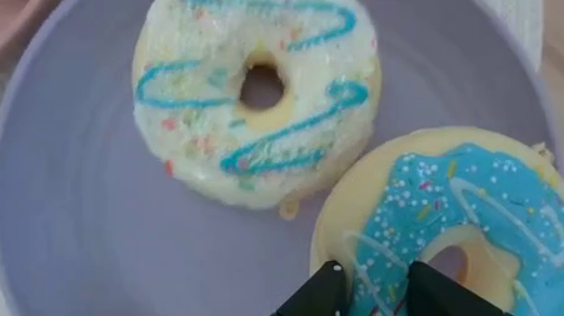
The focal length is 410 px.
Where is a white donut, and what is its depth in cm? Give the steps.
Pixel: (255, 156)
Opposite edges: (135, 94), (379, 94)
Size in the image = 379 - 135 = 244 px
Physical size ≈ 7.7 cm
Distance = focal length * physical size / size in the image = 410 * 7.7 / 244 = 12.9 cm
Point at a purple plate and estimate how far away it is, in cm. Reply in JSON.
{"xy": [148, 271], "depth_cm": 15.9}
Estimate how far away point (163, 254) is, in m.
0.159
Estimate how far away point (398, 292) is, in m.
0.101
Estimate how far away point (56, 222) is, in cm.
14.5
